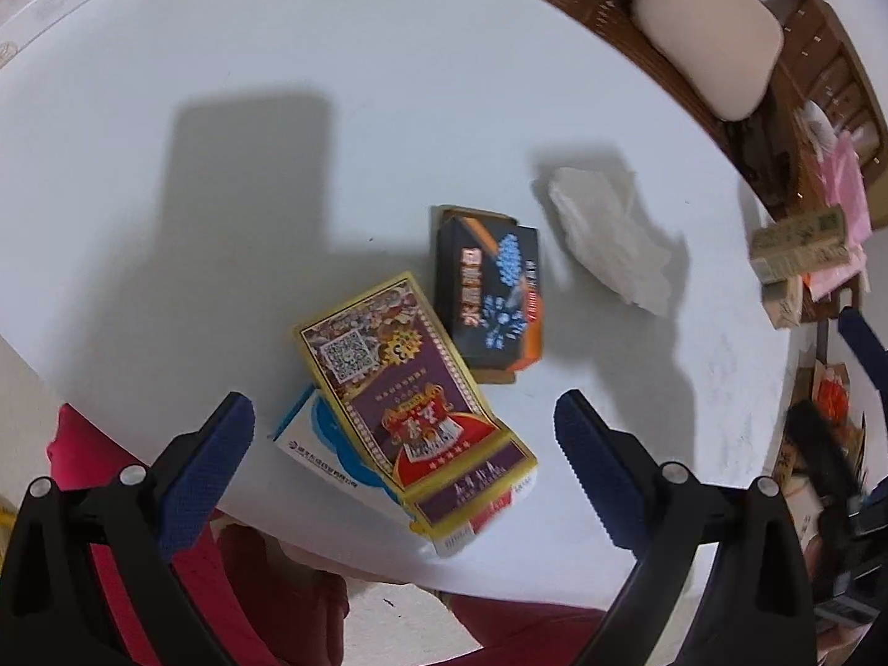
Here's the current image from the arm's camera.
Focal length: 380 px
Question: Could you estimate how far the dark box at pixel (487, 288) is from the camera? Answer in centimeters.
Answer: About 18.8 centimeters.

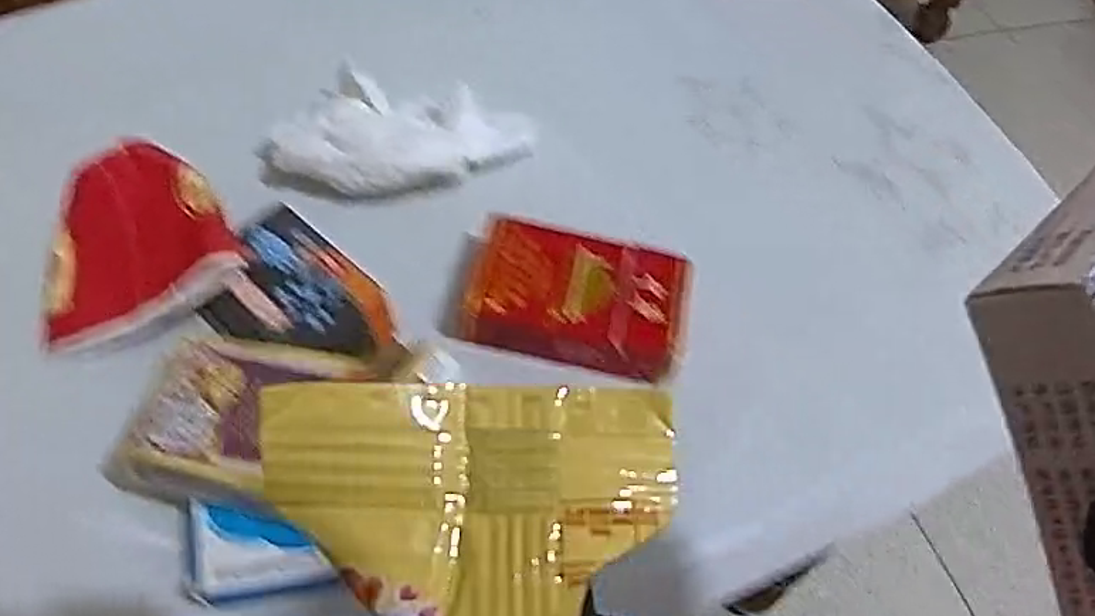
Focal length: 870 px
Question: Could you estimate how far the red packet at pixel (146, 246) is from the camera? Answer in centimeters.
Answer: About 35.1 centimeters.

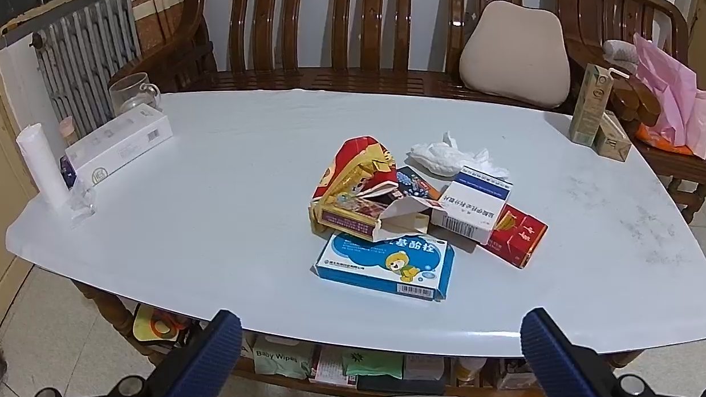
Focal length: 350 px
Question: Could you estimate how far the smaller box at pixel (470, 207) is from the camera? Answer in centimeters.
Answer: About 33.4 centimeters.

